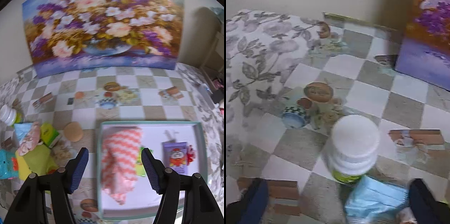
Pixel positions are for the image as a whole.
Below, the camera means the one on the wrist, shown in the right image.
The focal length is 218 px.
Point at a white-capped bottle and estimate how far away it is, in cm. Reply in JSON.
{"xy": [354, 149], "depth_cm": 21.4}
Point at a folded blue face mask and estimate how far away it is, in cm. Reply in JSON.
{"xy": [373, 203], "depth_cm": 25.4}
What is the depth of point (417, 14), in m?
0.319
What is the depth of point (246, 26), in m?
0.494
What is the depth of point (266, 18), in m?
0.509
